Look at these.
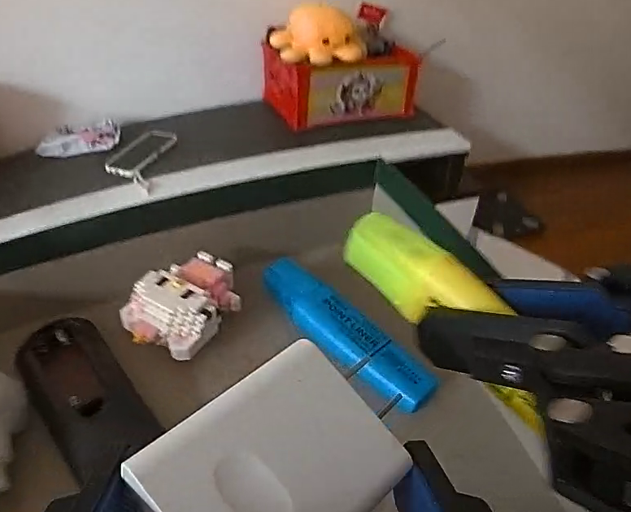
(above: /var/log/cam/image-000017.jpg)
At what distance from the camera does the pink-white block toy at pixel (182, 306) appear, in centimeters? 20.8
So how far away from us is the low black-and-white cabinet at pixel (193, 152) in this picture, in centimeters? 97.2
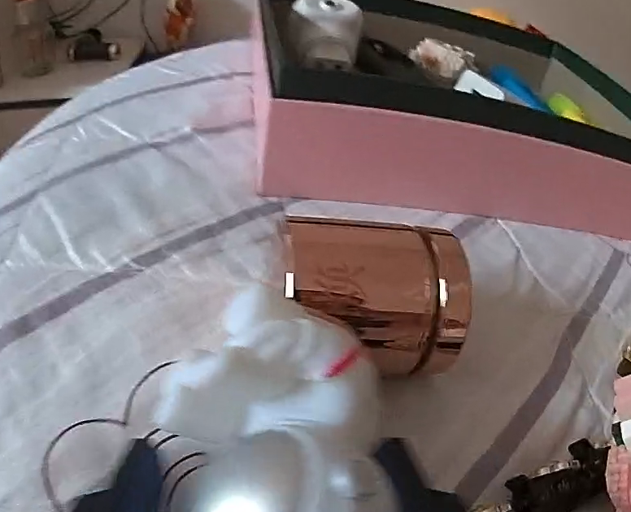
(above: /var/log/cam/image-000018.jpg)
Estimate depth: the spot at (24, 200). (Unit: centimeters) 17.9
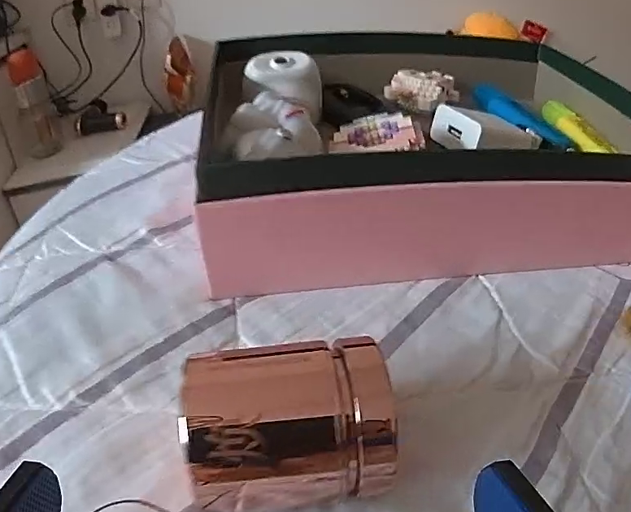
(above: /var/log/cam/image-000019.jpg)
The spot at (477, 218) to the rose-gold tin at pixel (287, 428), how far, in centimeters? 12.2
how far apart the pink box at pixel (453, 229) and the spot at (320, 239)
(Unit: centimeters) 5.3
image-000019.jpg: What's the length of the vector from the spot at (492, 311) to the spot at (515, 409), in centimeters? 4.7
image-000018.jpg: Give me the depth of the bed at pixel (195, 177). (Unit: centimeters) 20.6
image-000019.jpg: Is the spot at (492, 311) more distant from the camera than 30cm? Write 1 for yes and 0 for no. 0
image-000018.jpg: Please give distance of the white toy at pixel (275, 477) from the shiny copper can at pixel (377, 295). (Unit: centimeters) 5.5
